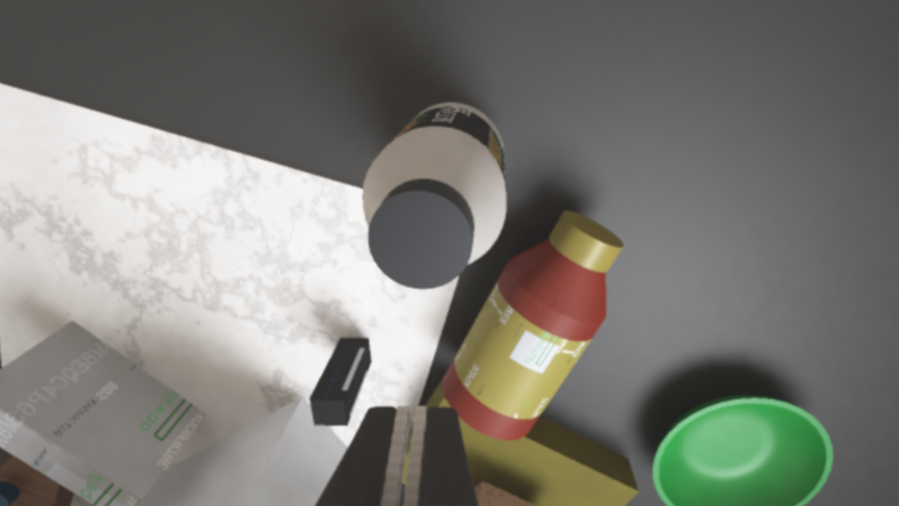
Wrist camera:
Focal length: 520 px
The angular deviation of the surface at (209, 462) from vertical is 0°.
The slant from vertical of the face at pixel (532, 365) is 89°.
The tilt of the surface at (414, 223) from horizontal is 0°.
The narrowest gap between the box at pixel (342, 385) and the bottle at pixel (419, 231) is 3.4 in.
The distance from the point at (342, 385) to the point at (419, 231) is 5.3 in.
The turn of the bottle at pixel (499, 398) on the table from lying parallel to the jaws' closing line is 66°.
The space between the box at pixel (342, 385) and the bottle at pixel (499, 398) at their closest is 1.7 in.
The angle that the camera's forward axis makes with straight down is 23°.
